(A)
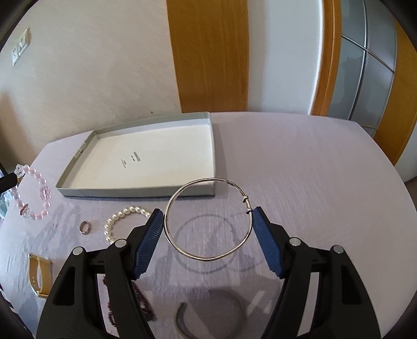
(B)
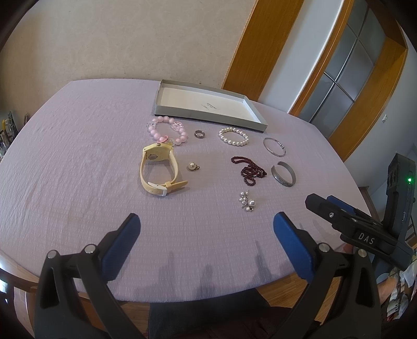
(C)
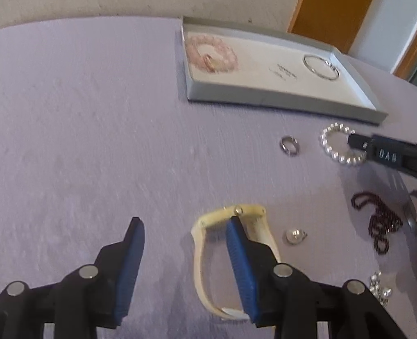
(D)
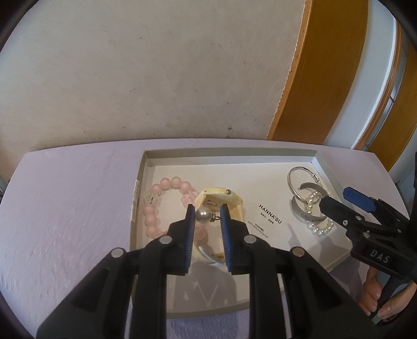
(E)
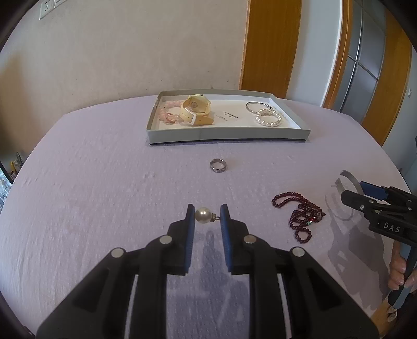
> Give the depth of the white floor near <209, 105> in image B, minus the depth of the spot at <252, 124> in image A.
4.2 inches
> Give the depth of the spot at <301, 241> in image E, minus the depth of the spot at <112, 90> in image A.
-7.4 inches
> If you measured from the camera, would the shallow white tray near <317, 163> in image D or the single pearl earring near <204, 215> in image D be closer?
The single pearl earring
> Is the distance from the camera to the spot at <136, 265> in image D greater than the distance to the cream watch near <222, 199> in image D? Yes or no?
No
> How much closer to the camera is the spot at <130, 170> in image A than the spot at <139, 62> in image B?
6.7 inches
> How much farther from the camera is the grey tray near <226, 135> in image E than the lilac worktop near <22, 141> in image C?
2.4 inches
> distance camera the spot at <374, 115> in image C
11.9 inches
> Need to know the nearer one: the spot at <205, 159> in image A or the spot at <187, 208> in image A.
The spot at <187, 208> in image A
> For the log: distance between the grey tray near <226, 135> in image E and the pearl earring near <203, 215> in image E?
6.3 inches
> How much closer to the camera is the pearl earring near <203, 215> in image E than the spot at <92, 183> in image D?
2.5 inches
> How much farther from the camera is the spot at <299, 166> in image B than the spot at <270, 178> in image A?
6.4 inches
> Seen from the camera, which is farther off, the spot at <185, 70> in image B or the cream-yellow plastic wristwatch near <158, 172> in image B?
The spot at <185, 70> in image B
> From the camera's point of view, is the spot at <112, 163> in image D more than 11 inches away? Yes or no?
No
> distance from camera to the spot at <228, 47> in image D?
7.0 inches
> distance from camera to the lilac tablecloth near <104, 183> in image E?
7.4 inches
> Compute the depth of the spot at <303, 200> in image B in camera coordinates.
11.9 inches
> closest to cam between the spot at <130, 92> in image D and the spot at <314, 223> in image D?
The spot at <314, 223> in image D
